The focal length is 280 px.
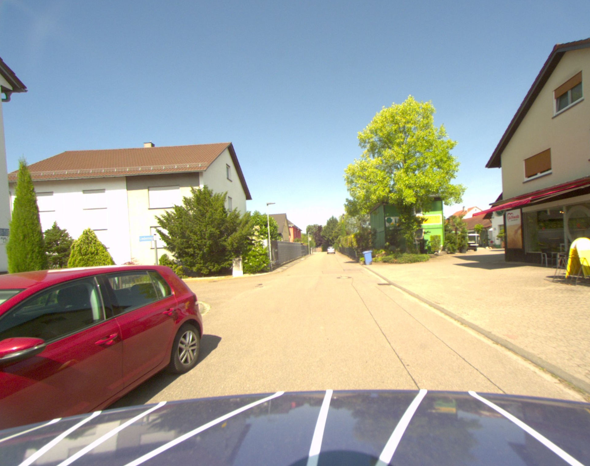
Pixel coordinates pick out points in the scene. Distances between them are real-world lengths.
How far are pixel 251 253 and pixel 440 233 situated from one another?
63.1 feet

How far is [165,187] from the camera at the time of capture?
21.2 metres

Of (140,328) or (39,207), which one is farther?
(39,207)

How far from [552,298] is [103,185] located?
25.2 m

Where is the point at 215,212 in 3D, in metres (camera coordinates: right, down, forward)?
(-4.79, -1.19, 18.13)

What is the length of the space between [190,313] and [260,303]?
5.17m

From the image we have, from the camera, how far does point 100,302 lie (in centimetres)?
290

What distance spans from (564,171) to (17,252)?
1784 cm

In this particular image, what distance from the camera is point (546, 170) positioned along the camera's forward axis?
12.5 metres

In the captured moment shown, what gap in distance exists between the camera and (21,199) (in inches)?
189

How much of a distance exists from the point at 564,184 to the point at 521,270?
14.4ft

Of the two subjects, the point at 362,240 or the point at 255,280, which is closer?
the point at 255,280

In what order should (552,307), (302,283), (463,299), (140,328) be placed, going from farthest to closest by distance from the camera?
(302,283) → (463,299) → (552,307) → (140,328)

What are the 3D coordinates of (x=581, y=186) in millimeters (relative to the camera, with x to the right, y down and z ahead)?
(11247, -1826, 9656)

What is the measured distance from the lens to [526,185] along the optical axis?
13.9 m

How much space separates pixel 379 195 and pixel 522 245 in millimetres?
8884

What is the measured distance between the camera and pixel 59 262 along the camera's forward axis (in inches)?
760

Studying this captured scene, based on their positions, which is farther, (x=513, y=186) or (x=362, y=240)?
(x=362, y=240)

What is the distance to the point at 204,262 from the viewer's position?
17779mm

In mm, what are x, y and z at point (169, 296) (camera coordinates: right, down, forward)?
(-1651, 865, 3941)

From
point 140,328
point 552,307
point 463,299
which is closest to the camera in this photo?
point 140,328

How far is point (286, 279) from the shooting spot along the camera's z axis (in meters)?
15.3

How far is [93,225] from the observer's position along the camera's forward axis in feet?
69.4
